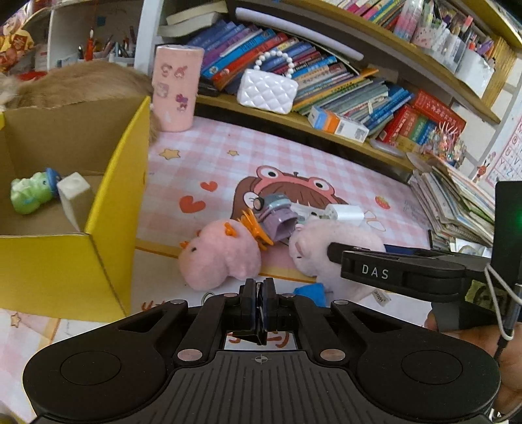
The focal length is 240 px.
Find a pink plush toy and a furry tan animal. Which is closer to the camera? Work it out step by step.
Pink plush toy: at (225, 249), depth ≈ 20.4 cm
Furry tan animal: at (97, 80), depth ≈ 29.4 cm
Depths: 20.4 < 29.4
Closer: pink plush toy
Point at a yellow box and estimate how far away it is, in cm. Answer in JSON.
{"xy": [58, 271], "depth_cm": 10.4}
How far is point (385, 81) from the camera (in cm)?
51.6
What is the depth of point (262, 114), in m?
0.491
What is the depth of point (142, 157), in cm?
23.8
